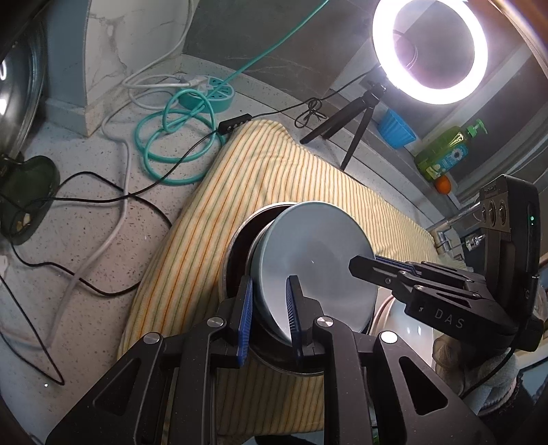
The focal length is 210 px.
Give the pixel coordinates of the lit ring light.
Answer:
(429, 51)

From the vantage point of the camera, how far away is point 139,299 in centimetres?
15.5

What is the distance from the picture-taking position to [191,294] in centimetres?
17.7

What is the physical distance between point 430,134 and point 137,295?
80.0 cm

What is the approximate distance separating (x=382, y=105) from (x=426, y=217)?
406 mm

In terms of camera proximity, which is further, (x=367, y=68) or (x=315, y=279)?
(x=367, y=68)

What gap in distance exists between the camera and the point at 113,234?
17.4 cm

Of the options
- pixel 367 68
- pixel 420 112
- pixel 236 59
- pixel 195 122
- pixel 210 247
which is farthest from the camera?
pixel 420 112

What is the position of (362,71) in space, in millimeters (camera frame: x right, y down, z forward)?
(243, -411, 402)

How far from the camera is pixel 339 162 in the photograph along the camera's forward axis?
0.448 m

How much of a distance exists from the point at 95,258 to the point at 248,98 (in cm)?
43.6

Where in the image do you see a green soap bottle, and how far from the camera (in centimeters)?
(444, 153), 41.2 centimeters

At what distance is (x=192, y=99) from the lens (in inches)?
11.90

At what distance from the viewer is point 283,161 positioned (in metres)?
0.304

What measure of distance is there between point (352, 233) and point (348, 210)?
0.168 meters

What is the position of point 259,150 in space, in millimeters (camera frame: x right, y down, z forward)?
(-16, -111, 291)

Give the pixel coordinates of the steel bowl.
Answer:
[255, 236]

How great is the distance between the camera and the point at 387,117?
426 millimetres

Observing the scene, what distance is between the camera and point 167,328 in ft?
0.500

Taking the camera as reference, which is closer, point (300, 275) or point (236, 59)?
point (300, 275)
